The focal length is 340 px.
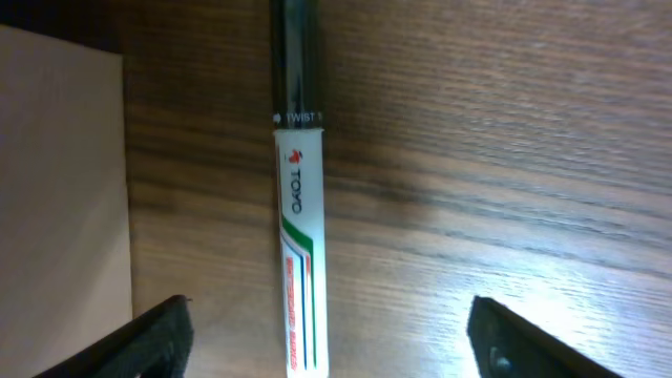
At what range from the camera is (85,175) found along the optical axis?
10.5cm

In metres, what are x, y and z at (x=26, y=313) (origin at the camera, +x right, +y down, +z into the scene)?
(-0.080, 0.033, 0.088)

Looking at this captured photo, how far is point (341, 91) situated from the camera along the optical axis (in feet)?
0.373

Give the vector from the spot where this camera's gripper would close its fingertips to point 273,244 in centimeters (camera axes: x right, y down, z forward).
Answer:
(-2.2, -1.4, 3.4)

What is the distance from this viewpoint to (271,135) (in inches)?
4.69

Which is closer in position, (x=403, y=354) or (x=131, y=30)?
(x=131, y=30)

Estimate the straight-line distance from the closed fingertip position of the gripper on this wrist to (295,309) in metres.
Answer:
0.027

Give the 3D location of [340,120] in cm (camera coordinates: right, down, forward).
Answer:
(0.3, -2.3, 11.6)

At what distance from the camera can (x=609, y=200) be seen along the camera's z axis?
0.376ft

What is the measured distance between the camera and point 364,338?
0.443 ft

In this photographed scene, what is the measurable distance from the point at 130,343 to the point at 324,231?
7.1 centimetres

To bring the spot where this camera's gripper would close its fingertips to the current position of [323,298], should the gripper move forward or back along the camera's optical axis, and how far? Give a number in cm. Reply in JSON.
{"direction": "forward", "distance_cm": 2.4}

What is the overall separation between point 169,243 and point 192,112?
0.052m

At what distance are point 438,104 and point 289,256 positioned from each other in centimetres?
7.1

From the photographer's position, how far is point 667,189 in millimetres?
112

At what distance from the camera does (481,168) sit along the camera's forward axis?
0.116 metres

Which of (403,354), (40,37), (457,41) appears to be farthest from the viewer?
(403,354)

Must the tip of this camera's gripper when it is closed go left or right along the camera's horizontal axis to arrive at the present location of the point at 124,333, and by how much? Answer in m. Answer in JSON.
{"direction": "left", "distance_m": 0.043}

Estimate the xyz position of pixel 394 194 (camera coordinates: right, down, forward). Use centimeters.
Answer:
(2.2, 0.2, 12.0)

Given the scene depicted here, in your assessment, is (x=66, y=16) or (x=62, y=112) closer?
(x=62, y=112)

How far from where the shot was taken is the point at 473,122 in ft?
0.370

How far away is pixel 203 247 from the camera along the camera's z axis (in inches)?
5.18

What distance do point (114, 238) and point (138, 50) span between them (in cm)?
6.6

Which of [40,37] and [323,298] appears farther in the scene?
[323,298]

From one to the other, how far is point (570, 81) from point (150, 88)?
14.0cm

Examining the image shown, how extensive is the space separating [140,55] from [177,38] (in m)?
0.015

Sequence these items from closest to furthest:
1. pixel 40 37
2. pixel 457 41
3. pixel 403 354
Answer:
pixel 40 37
pixel 457 41
pixel 403 354
